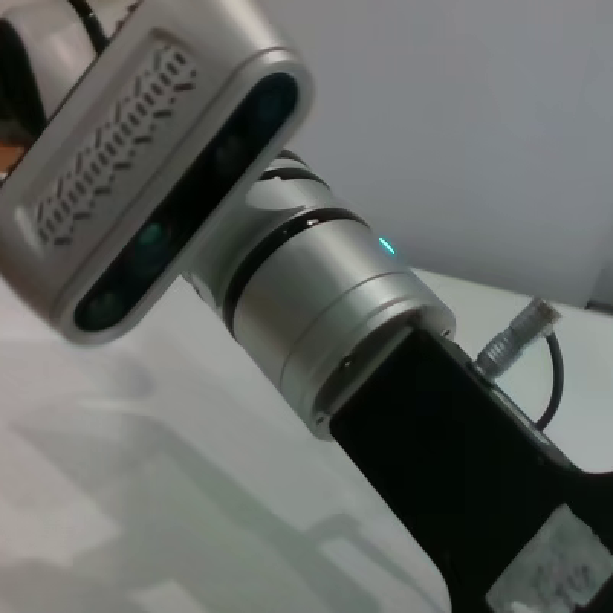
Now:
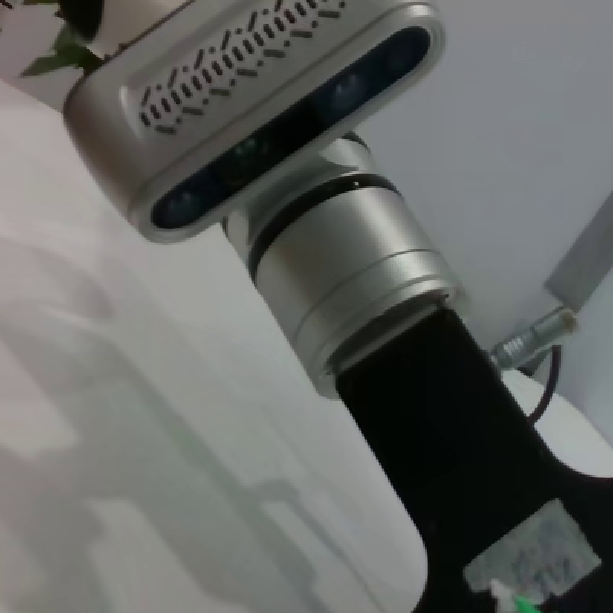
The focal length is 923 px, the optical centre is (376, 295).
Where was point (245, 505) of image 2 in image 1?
[301, 552]
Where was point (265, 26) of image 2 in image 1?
[129, 115]
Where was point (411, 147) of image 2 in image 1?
[444, 127]
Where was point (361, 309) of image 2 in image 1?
[328, 352]
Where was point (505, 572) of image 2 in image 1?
[526, 592]
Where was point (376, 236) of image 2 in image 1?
[335, 270]
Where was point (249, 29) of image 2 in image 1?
[117, 121]
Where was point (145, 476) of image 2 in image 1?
[192, 549]
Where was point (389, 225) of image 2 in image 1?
[348, 256]
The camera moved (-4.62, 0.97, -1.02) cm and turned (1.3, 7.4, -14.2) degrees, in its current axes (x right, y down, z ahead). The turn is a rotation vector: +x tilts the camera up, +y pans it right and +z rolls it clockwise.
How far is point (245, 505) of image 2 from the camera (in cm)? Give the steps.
Same point in image 1: (301, 552)
Lens distortion: small
With the camera's turn undone = (301, 552) rotated by (-1.3, -7.4, 14.2) degrees = (113, 539)
Disparity in x = 113 - 245 = -132 px
Pixels from centre = 113 - 376 = -263 px
Depth = (focal length * move right - pixels from centre * move ahead) / disparity = (923 * (-4.62) - (-263) * (-1.02)) / (-132) = (-4264.26 - 268.26) / (-132) = -4532.52 / (-132) = 34.3 cm
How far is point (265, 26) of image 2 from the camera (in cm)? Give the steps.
Same point in image 1: (129, 115)
Lens distortion: small
With the camera's turn undone = (129, 115) rotated by (-1.3, -7.4, 14.2) degrees = (51, 58)
Disparity in x = 51 - 265 = -214 px
Pixels from centre = 51 - 376 = -325 px
Depth = (focal length * move right - pixels from centre * move ahead) / disparity = (923 * (-4.62) - (-325) * (-1.02)) / (-214) = (-4264.26 - 331.5) / (-214) = -4595.76 / (-214) = 21.5 cm
